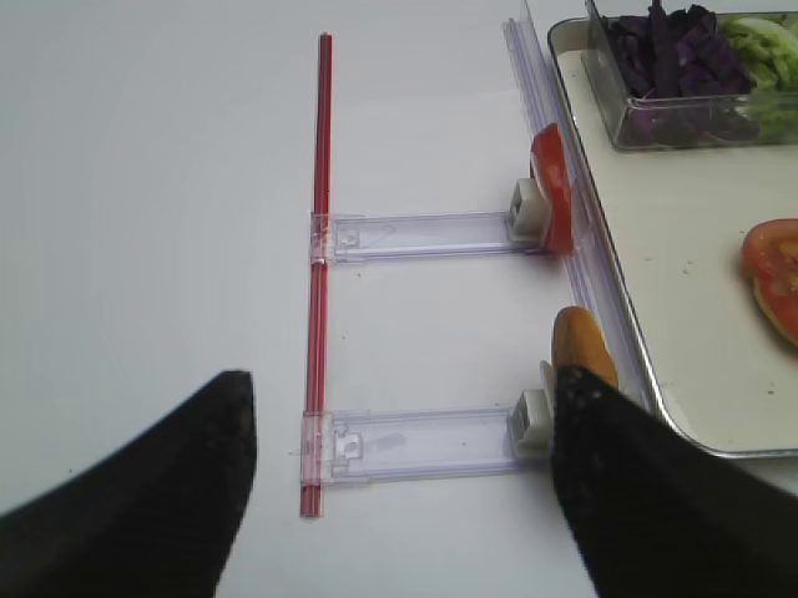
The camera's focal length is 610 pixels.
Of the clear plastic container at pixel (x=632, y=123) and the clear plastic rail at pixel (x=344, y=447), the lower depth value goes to the clear plastic rail.
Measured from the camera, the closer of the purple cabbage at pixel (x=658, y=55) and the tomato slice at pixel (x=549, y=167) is the tomato slice.
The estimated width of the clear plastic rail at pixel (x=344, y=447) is 4 centimetres.
